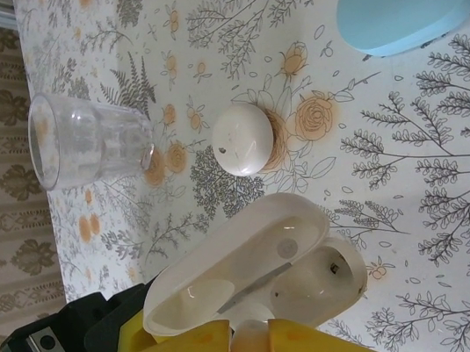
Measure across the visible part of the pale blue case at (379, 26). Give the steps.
True size ≈ 5.2 cm
Edge pixels: (337, 26), (459, 26)
Apparent size = 459 - 337 = 122 px
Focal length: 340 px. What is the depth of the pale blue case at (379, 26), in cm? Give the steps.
Depth = focal length * true size / apparent size = 340 * 5.2 / 122 = 14.5 cm
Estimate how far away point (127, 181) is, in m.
0.382
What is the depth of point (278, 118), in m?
0.227
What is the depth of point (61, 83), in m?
0.481
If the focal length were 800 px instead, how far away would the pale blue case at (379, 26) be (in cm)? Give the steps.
Depth = focal length * true size / apparent size = 800 * 5.2 / 122 = 34.1 cm
